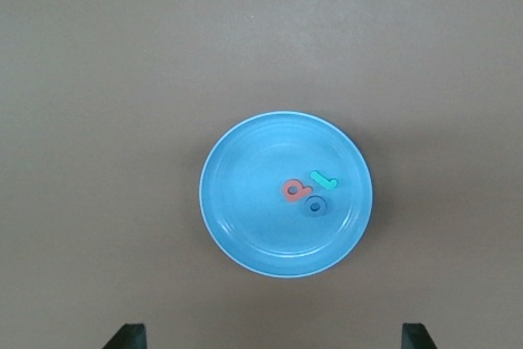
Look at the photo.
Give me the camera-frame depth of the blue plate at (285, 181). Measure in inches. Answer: 20.1 in.
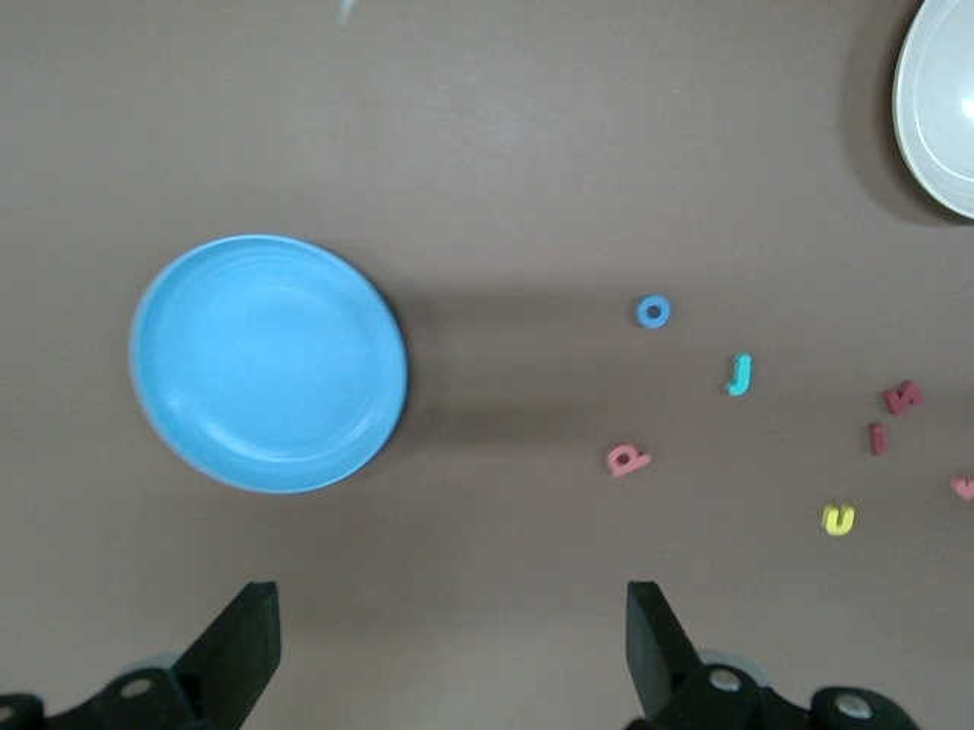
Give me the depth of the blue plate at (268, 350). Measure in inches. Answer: 17.7 in.
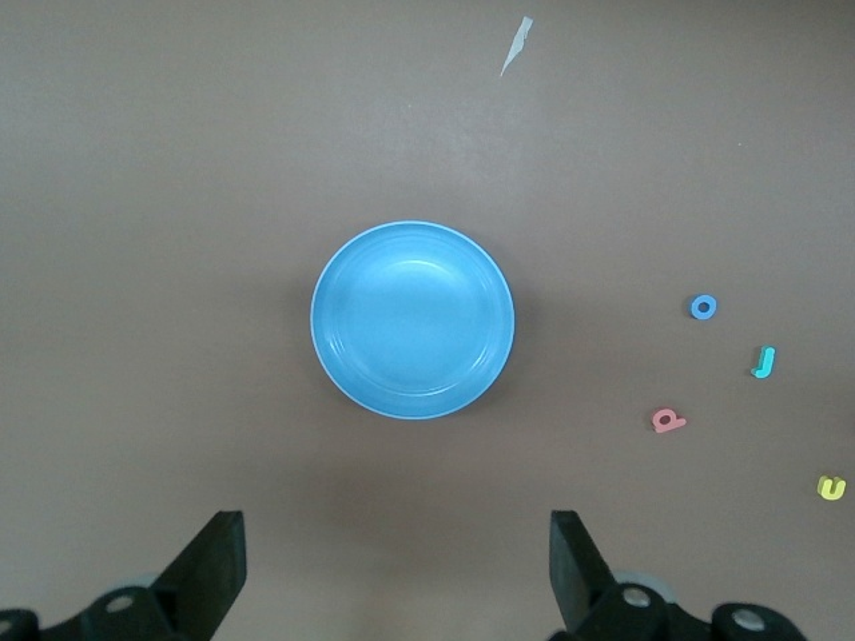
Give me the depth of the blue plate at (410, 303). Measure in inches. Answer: 20.4 in.
